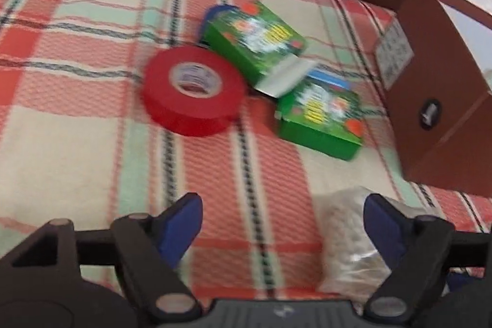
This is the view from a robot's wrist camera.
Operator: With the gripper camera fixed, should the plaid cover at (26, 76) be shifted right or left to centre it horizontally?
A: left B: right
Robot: B
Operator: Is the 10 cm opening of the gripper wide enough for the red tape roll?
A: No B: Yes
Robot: B
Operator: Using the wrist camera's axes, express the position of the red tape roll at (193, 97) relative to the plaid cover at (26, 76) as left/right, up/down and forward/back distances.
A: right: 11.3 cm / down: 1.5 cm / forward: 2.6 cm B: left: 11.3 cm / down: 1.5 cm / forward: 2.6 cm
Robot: A
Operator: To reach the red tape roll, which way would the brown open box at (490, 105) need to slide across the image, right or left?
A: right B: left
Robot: B
